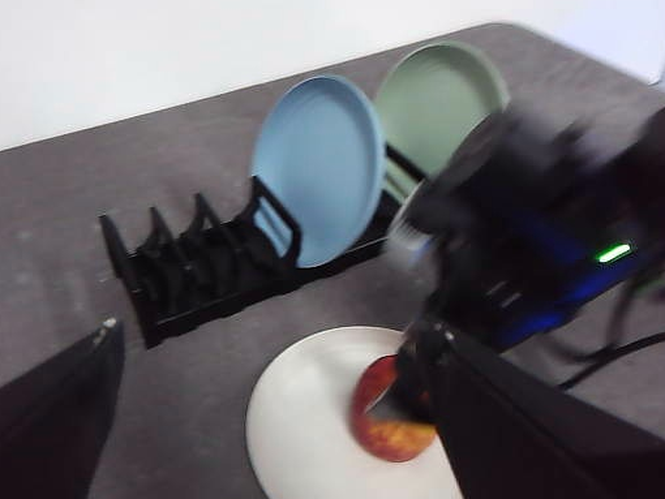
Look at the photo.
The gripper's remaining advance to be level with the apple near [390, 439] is 10 in.
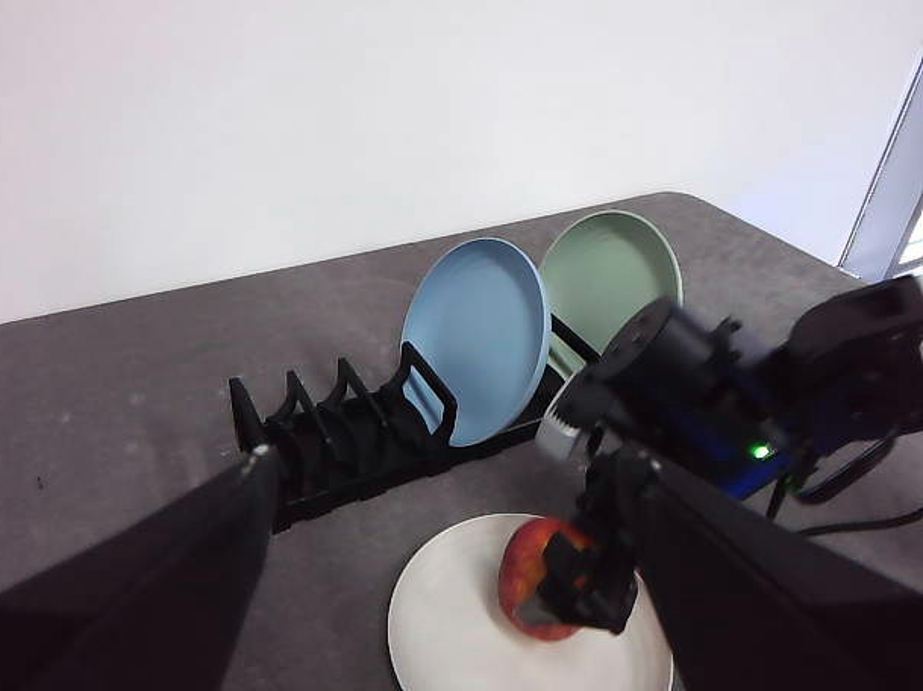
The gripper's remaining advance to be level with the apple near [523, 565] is 11 in.
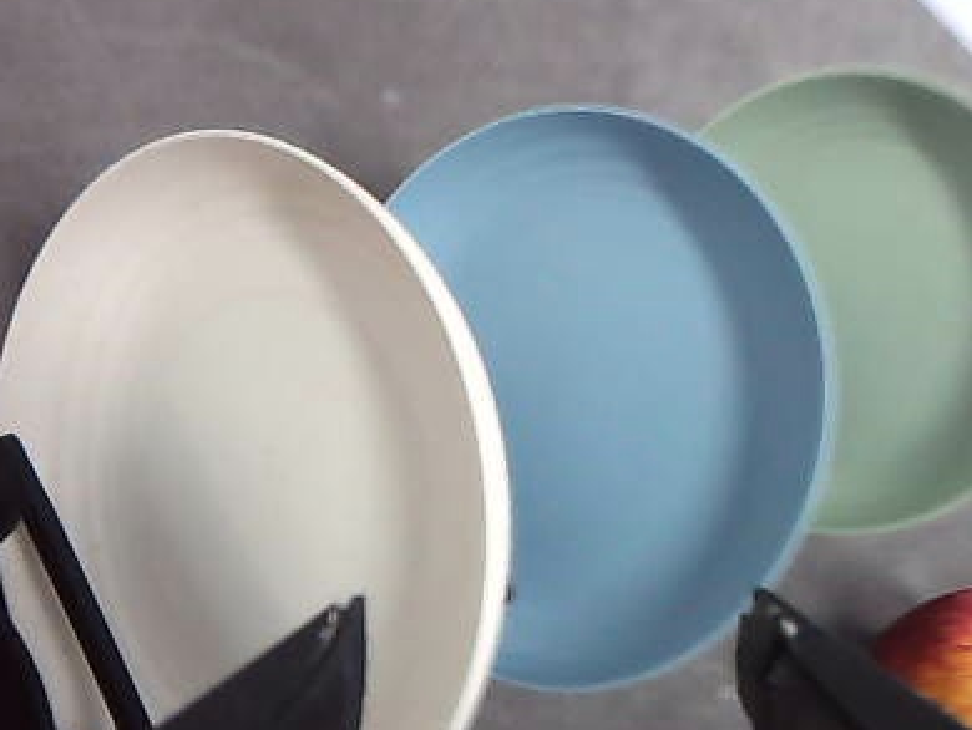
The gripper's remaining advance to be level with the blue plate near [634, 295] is 11 in.
